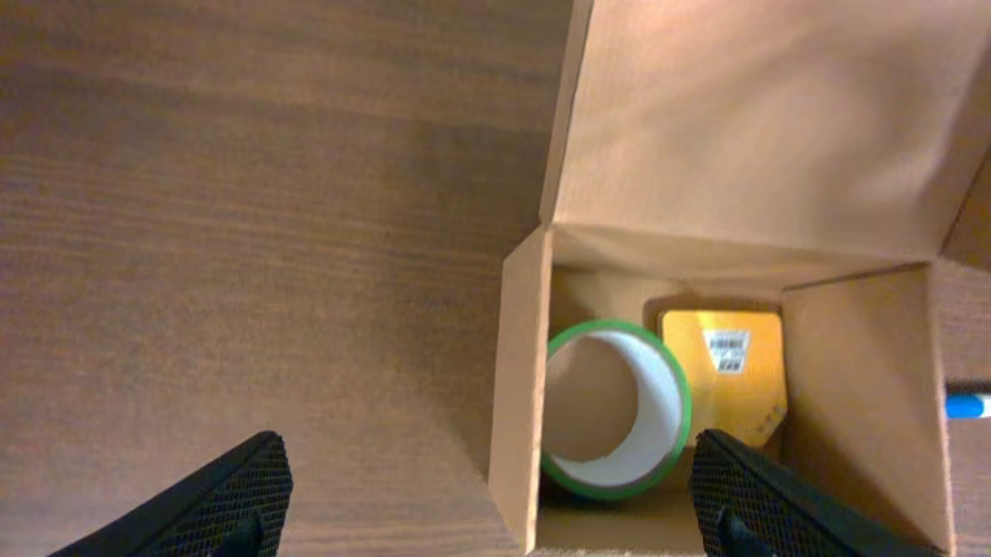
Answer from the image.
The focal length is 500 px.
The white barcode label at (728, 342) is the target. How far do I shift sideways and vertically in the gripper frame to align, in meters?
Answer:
0.142 m right, 0.097 m down.
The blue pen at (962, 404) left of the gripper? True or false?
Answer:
False.
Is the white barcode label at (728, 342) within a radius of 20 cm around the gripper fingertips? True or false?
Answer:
False.
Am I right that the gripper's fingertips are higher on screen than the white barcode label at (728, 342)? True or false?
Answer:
False.
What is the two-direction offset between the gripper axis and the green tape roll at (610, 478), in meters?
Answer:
0.059 m right, 0.134 m down.
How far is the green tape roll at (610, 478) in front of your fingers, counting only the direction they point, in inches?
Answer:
4.6 in.
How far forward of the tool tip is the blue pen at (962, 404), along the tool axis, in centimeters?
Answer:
18.8 cm.
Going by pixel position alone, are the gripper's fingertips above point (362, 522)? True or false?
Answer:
True.
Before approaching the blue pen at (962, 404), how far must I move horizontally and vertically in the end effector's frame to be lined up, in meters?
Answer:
0.307 m right, 0.146 m down.
